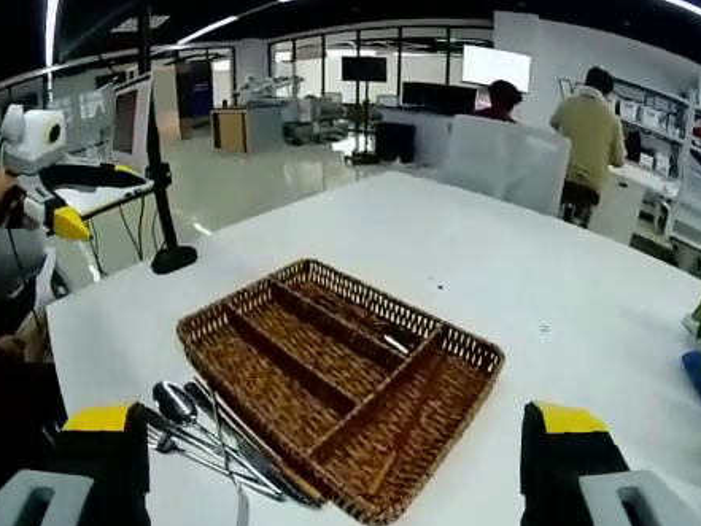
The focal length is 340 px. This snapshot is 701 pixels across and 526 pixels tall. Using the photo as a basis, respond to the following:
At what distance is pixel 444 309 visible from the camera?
1.735 ft

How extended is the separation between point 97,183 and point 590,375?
2.390 feet

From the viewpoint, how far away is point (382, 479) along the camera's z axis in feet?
0.906

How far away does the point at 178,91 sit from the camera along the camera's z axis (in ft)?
17.289

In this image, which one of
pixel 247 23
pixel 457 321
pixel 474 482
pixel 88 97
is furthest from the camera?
pixel 247 23

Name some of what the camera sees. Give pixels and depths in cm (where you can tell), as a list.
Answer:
- brown wicker cutlery tray [344, 382]
- long white table [549, 309]: 52.4 cm

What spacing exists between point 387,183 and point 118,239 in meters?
2.582

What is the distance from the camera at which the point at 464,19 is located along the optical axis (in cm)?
456.0

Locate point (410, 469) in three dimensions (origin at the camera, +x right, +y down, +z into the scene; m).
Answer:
(0.064, 0.207, 0.290)

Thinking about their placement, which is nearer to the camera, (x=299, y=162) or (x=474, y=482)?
(x=474, y=482)

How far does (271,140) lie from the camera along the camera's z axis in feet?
16.634

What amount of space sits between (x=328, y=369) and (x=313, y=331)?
74 mm

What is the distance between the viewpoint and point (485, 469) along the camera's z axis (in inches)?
11.22

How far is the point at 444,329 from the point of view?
0.422 m

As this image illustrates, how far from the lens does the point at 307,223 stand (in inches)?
31.77

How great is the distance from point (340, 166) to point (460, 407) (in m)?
4.314

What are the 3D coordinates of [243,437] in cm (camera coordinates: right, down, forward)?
(-11.2, 18.9, 31.4)

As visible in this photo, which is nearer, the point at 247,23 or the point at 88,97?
the point at 88,97
